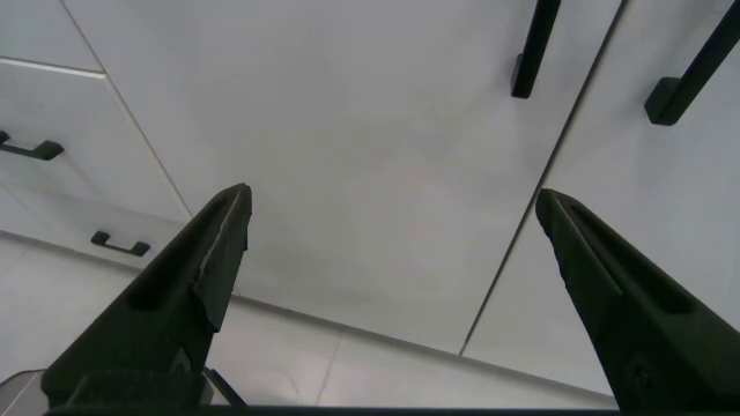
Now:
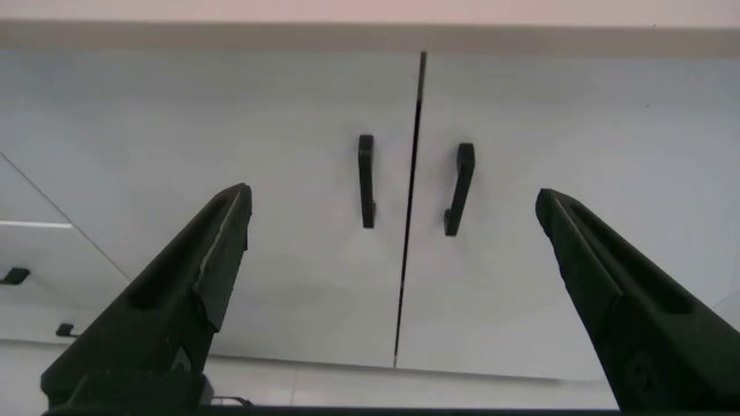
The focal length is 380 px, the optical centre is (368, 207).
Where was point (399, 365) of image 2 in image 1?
[466, 354]
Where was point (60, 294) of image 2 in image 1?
[95, 188]
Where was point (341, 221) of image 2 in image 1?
[468, 96]
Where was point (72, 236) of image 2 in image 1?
[105, 93]
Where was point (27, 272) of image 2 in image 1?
[60, 148]
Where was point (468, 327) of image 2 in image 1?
hidden
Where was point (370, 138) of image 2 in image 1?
out of view
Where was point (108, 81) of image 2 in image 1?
out of view
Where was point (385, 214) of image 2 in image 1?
[544, 86]
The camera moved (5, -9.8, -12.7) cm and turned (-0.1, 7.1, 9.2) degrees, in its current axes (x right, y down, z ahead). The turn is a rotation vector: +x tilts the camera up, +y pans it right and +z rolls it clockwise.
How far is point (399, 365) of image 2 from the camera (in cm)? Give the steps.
Match in image 1: (466, 354)
Lens distortion: small
Corrected for the turn = (466, 354) rotated by (0.1, -7.1, -9.2) degrees = (439, 336)
Parallax in x = 439 - 399 = 40 px
Pixels from centre = 439 - 368 = 71 px
Depth = (focal length * move right - pixels from centre * move ahead) / parallax = (380 * 5 - 71 * (-12.7)) / 40 = (1900 - (-901.7)) / 40 = 2801.7 / 40 = 70.0 cm
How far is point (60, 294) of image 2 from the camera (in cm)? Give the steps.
Match in image 1: (95, 188)
Lens distortion: small
Corrected for the turn = (95, 188) rotated by (0.1, -7.1, -9.2) degrees = (17, 238)
Parallax in y = 238 - 294 = -56 px
Pixels from centre = 238 - 207 = 31 px
Depth = (focal length * move down - pixels from centre * move ahead) / parallax = (380 * (-9.8) - 31 * (-12.7)) / (-56) = (-3724 - (-393.7)) / (-56) = -3330.3 / (-56) = 59.5 cm
